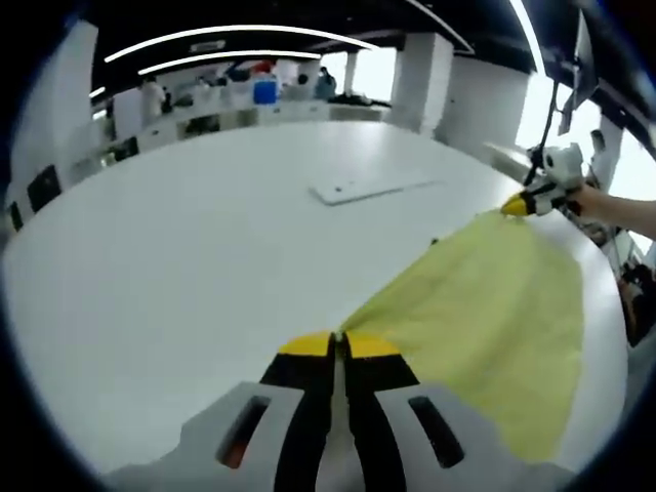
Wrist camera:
Q: does the camera sit more than 3 inches from pixel (238,245)
Answer yes or no.
A: yes
Q: Would you say pixel (301,246) sits under 3.4 inches away from the camera? Answer yes or no.
A: no
Q: what is distance between pixel (222,287) and pixel (406,111)
Give it in inches.
A: Straight line: 108.5 inches.
Q: What's the distance to pixel (269,320) from the camera position? Give it in inches.
A: The depth is 5.3 inches.
Q: How far away does pixel (445,130) sit from the point where this was shot? Give it in inches.
A: Estimated at 149.8 inches.
Q: Say which is more distant from the camera: pixel (449,80) or pixel (406,111).
A: pixel (449,80)
Q: I want to know how far pixel (222,287) is from the camera. Give it in inches.
A: Approximately 5.9 inches.
